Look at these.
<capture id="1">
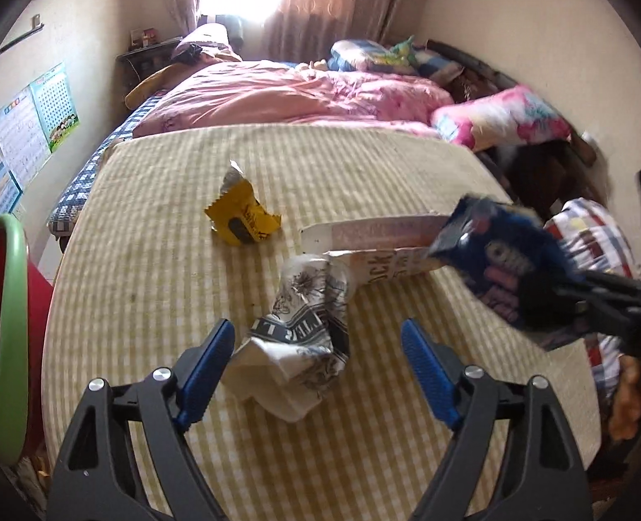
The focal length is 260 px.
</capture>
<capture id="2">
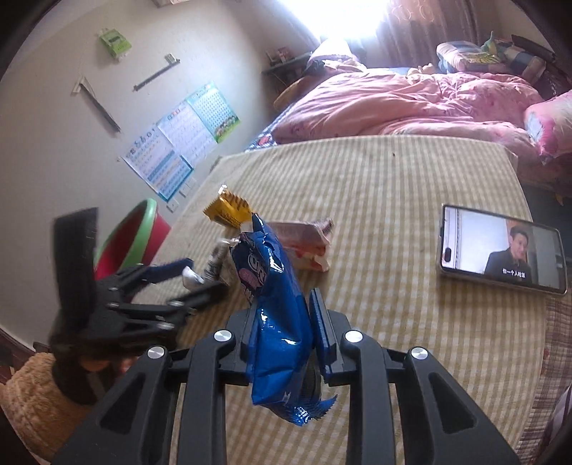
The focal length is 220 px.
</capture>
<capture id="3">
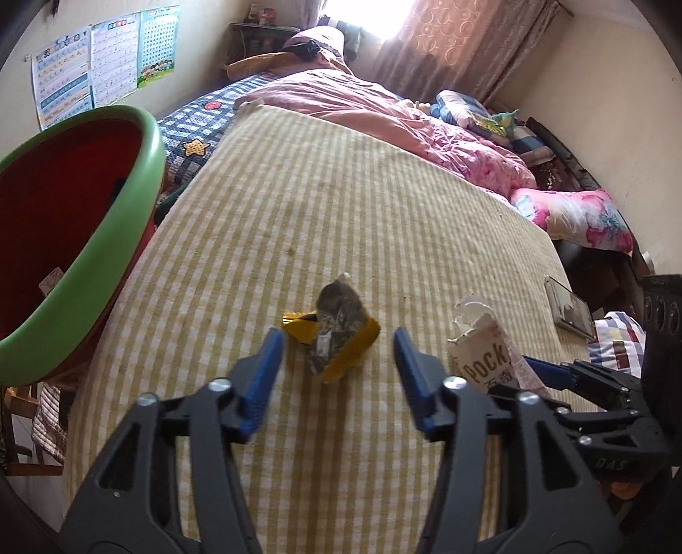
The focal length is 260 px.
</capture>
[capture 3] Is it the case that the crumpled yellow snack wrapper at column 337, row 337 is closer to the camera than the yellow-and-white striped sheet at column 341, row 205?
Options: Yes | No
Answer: Yes
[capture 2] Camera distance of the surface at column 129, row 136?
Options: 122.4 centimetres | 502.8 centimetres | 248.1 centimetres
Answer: 122.4 centimetres
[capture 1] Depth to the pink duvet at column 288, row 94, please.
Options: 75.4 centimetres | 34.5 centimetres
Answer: 75.4 centimetres
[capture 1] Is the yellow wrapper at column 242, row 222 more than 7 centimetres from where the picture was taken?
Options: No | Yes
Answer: Yes
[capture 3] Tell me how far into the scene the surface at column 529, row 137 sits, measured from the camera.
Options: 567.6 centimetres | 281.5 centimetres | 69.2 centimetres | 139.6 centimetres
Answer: 139.6 centimetres
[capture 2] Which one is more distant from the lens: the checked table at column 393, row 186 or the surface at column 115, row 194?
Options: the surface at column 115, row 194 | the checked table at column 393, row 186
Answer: the surface at column 115, row 194
